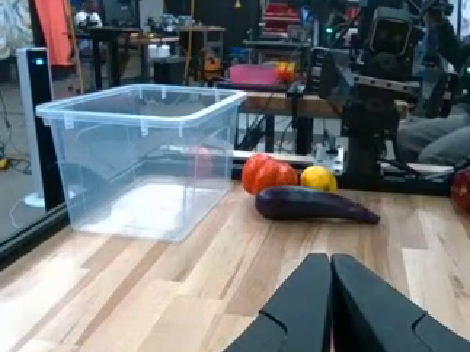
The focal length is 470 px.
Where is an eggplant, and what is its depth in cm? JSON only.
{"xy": [283, 201], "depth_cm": 61.7}
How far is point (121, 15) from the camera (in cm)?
483.3
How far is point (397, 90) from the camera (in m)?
0.572
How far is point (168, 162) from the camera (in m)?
0.514
